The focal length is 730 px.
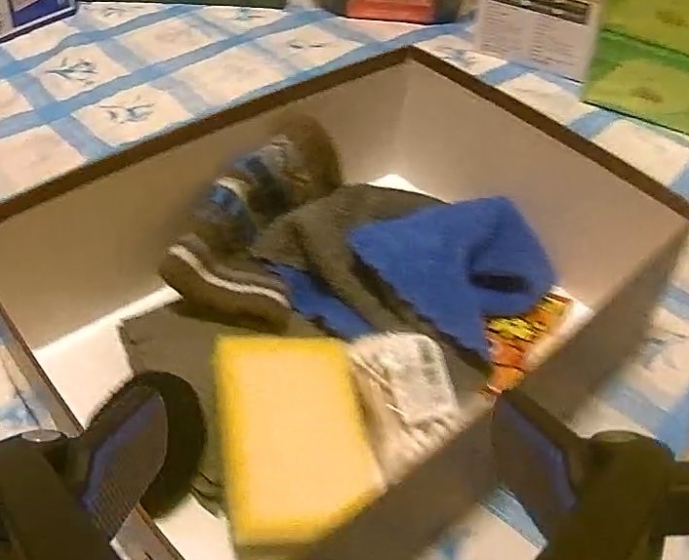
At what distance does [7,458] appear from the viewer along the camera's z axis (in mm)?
91

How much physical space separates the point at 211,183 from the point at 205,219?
2.9 centimetres

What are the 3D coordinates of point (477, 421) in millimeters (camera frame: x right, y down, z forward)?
(53, 57, 285)

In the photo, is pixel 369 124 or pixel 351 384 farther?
pixel 369 124

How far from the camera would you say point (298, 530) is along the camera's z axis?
322mm

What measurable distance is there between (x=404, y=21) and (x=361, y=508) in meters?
0.69

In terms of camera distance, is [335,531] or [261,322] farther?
[261,322]

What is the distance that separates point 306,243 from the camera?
0.45 m

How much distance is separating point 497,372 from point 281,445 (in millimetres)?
152

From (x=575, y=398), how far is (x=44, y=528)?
364 millimetres

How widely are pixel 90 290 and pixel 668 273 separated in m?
0.35

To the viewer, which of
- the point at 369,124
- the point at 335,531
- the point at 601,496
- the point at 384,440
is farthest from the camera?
the point at 369,124

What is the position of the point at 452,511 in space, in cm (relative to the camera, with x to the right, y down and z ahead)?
(5.3, 11.5, 34.4)

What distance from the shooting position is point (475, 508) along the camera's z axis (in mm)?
378

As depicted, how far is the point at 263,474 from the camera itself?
0.33m

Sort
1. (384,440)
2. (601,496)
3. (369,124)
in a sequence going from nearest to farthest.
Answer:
(601,496) → (384,440) → (369,124)

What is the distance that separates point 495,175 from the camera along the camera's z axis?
50.8 cm

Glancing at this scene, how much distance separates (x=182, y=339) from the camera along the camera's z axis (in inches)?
16.98

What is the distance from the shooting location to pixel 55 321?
42.3 centimetres

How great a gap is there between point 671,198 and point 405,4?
0.50 m

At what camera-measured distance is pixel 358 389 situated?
38.7 cm

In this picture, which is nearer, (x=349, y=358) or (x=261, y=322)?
(x=349, y=358)

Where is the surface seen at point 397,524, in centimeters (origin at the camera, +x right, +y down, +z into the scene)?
(2.2, 10.2, 29.0)
